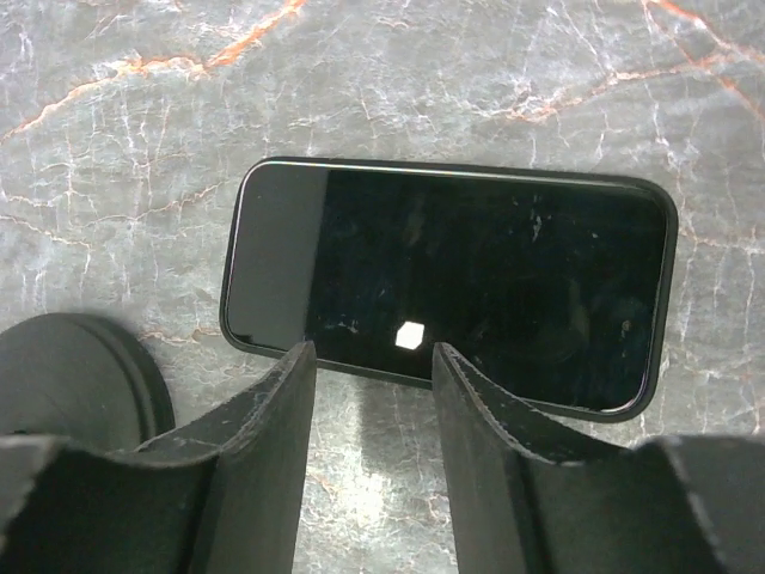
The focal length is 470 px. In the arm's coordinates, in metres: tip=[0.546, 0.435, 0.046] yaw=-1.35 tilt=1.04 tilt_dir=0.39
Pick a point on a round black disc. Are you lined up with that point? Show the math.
Round black disc: pixel (80, 379)
Spot straight below the gripper: (384, 353)
Gap right in the picture ≈ -0.126 m
Gap up in the picture ≈ -0.010 m
Picture right, in the arm's axes = (cos(yaw), sin(yaw)) = (cos(-1.35), sin(-1.35)) = (0.219, -0.976)
Picture up, in the arm's axes = (-sin(yaw), cos(yaw)) = (0.976, 0.219)
Move = gap right × picture right + gap up × picture up = -0.126 × (0.219, -0.976) + (-0.010) × (0.976, 0.219) = (-0.037, 0.121) m
Goal = tip + move = (0.546, 0.435) + (-0.037, 0.121) = (0.509, 0.556) m
Length of the move = √((-0.037)² + 0.121²) = 0.127 m
Lined up (within 0.02 m)? 0.127 ≥ 0.02, so no
